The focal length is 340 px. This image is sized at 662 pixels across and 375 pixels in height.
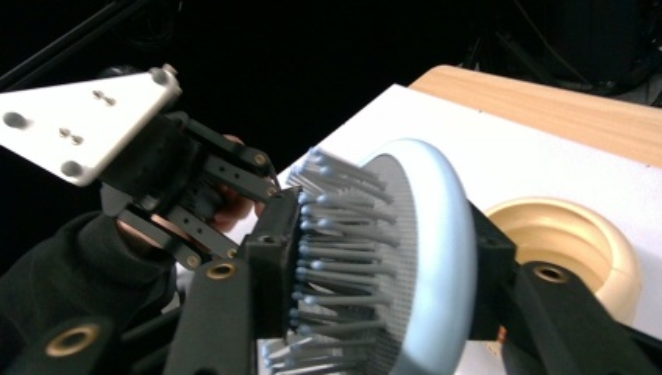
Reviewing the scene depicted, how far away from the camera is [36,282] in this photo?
0.917 feet

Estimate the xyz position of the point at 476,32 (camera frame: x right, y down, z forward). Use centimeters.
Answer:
(56.3, -59.8, 129.8)

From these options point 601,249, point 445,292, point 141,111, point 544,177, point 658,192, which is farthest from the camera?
point 544,177

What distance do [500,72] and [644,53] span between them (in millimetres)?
437

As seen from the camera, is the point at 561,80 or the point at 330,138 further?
the point at 561,80

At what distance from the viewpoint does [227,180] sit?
198 mm

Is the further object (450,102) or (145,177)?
(450,102)

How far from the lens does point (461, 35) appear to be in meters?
1.40

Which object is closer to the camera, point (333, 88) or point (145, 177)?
point (145, 177)

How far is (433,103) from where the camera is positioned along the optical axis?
532mm

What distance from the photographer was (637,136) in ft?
1.19

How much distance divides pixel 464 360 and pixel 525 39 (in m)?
1.39

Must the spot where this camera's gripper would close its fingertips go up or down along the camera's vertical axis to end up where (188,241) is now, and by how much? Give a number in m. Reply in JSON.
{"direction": "down", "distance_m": 0.024}

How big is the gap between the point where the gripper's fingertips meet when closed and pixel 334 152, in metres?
0.46

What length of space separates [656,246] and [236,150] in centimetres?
33.0

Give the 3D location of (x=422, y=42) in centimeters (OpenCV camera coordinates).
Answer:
(35.6, -56.0, 131.1)

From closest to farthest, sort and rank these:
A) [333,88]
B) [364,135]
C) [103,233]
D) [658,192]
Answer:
[103,233]
[658,192]
[364,135]
[333,88]

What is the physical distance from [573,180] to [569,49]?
1175 millimetres

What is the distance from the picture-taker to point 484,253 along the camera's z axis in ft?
0.23

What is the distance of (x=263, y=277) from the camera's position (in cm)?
7.2

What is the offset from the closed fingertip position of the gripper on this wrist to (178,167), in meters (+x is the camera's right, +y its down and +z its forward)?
(-0.098, -0.018, 0.087)

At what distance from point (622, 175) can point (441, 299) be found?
361 millimetres

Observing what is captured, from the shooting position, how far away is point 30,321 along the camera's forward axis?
0.28 m

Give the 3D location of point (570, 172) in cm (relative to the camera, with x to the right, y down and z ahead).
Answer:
(24.7, -1.5, 34.6)

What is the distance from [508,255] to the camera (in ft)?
0.23

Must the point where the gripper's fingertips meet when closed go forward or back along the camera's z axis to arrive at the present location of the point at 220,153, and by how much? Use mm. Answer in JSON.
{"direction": "forward", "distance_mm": 94}

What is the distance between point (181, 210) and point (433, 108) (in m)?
0.43
